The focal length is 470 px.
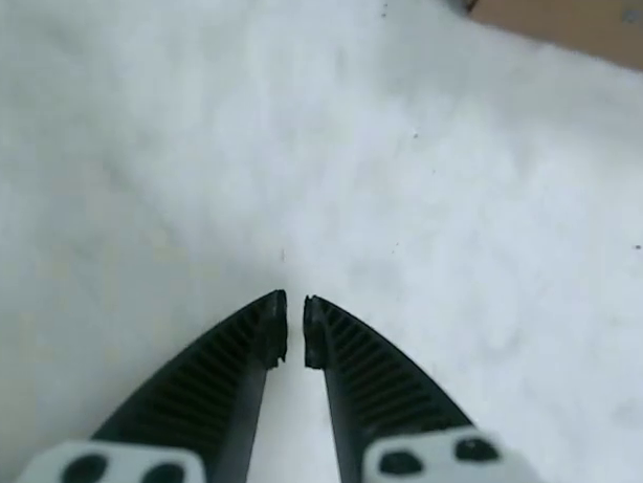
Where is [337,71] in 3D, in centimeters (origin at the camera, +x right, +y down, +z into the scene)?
(0.5, -5.1, 14.1)

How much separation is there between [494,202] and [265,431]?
0.302ft

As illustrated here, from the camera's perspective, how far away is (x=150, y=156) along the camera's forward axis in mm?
138

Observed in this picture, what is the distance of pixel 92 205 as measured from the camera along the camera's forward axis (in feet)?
0.447

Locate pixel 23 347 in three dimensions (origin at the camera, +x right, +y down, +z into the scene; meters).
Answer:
(-0.082, 0.029, 0.132)

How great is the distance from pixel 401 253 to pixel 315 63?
62mm

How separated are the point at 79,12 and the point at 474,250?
136mm

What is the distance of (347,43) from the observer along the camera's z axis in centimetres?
14.2

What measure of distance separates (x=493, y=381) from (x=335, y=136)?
83mm

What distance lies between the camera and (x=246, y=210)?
0.137 m

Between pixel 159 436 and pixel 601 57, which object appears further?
pixel 601 57

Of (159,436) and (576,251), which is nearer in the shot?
(159,436)

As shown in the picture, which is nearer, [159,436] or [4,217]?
[159,436]

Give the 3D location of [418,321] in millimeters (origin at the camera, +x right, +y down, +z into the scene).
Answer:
(28, 23, 134)

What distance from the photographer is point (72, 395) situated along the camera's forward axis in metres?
0.131

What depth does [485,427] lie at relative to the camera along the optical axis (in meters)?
0.131

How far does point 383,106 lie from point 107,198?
0.276 ft

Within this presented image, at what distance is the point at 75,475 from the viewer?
0.239ft

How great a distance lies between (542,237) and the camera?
0.136 meters

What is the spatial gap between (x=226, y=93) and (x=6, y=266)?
79mm

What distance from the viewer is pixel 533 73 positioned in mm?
142
